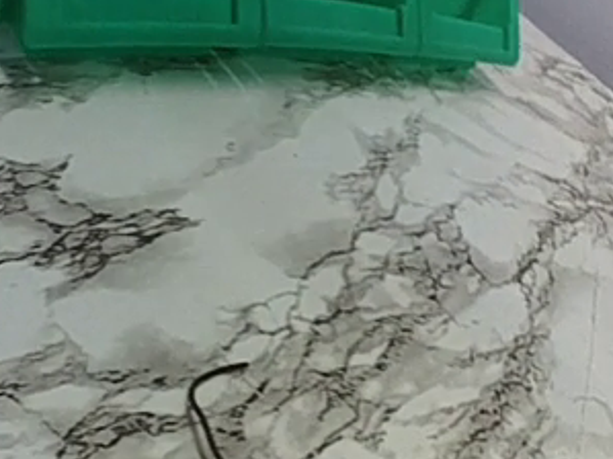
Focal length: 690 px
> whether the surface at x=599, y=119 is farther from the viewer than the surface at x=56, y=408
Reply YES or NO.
YES
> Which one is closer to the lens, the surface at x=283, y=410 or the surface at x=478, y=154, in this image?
the surface at x=283, y=410
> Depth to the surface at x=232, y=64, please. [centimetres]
about 36.7 cm
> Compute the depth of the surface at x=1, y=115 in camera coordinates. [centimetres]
about 26.3 cm
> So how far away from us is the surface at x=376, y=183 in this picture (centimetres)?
about 34.1 cm
